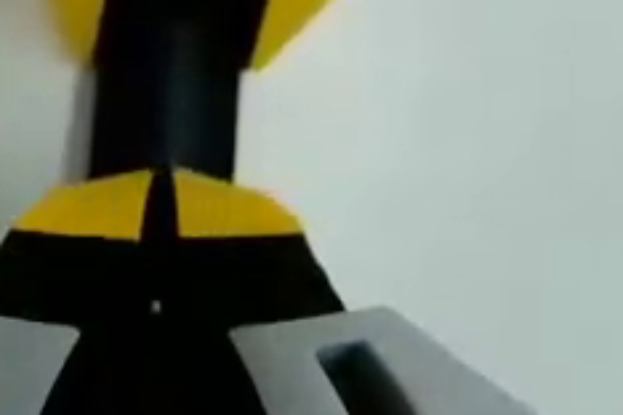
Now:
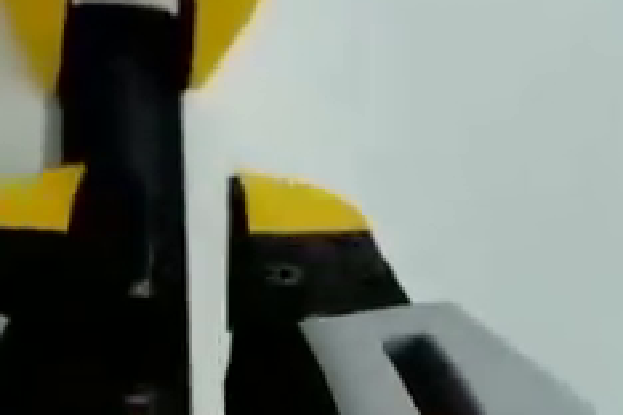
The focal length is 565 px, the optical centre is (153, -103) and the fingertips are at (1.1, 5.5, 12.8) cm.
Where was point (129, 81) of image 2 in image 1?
[178, 50]
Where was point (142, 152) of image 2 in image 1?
[187, 132]
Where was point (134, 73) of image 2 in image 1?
[185, 41]
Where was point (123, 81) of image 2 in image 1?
[172, 49]
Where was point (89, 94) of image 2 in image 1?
[130, 61]
